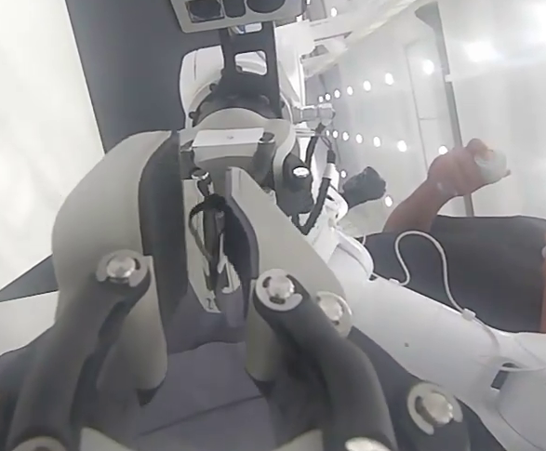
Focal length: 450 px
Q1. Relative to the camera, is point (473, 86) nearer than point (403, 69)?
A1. Yes.

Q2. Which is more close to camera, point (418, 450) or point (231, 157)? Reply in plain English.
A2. Out of point (418, 450) and point (231, 157), closest to the camera is point (418, 450).

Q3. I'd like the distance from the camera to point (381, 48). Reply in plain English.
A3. The camera's distance to point (381, 48) comes out to 6.7 m.

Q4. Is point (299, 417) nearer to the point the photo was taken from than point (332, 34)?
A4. Yes.

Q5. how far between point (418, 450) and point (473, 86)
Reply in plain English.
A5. Going straight from point (418, 450) to point (473, 86) covers 6.4 m.

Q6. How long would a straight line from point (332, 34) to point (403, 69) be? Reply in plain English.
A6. The distance from point (332, 34) to point (403, 69) is 1.2 m.

